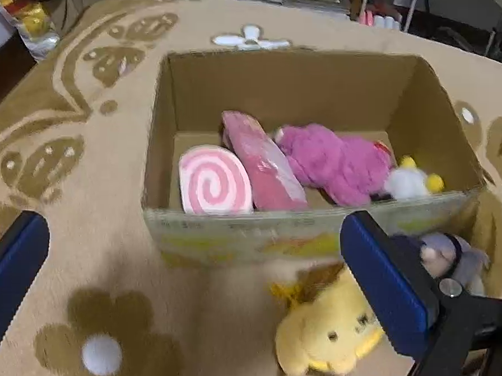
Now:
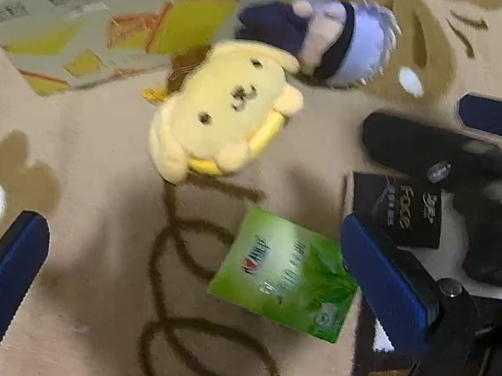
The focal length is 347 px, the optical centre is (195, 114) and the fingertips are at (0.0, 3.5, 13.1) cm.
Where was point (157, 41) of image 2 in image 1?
[297, 249]
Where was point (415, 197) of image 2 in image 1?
out of view
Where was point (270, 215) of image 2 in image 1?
out of view
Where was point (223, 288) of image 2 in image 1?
out of view
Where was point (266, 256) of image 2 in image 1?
out of view
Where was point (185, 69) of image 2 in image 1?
[318, 285]
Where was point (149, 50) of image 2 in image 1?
[286, 252]
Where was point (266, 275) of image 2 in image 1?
out of view
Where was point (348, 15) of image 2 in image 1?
[456, 256]
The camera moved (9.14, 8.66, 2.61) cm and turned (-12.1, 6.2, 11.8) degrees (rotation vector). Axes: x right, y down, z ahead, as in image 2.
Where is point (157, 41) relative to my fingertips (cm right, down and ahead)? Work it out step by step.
Same point in image 1: (297, 249)
Lens distortion: too large to triangulate
Estimated depth ≈ 23.3 cm
Right of the camera = (x - centre x) · depth / focal length = (157 - 195) · 23.3 / 347 = -2.6 cm
Down from the camera = (y - centre y) · depth / focal length = (41 - 114) · 23.3 / 347 = -4.9 cm
From the fingertips = (right, down, depth) - fingertips = (-2.6, -4.9, 23.3) - (0.0, 3.5, 13.1) = (-2.6, -8.4, 10.2) cm
Between the fingers? no
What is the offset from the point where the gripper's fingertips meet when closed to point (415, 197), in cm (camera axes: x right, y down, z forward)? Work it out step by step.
Same point in image 1: out of view, so can't triangulate
Estimated depth ≈ 17.7 cm
Right of the camera ≈ 13.6 cm
Down from the camera ≈ 5.1 cm
From the fingertips = (right, down, depth) - fingertips = (13.6, 5.1, 17.7) - (0.0, 3.5, 13.1) = (13.6, 1.6, 4.6) cm
Between the fingers? no
